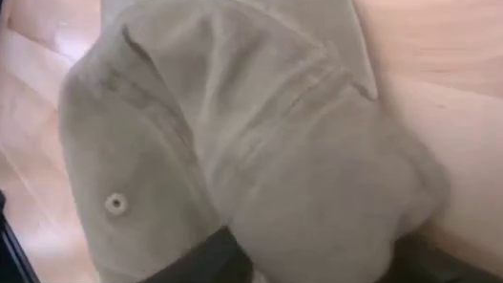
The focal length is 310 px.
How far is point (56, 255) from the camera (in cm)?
23.7
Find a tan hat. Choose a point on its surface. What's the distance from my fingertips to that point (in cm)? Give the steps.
Where the fingertips would meet: pixel (311, 223), depth: about 10.9 cm
Tan hat: pixel (228, 130), depth: about 8.9 cm
Ahead = object depth - fingertip depth = 8.9 - 10.9 = -2.0 cm
Right of the fingertips: about -2.6 cm
Down from the fingertips: about -3.0 cm
Total distance = sqrt(ahead^2 + right^2 + down^2) = sqrt((-2.0)^2 + (-2.6)^2 + (-3.0)^2) = 4.4 cm
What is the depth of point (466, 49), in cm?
9.3
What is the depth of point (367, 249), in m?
0.079
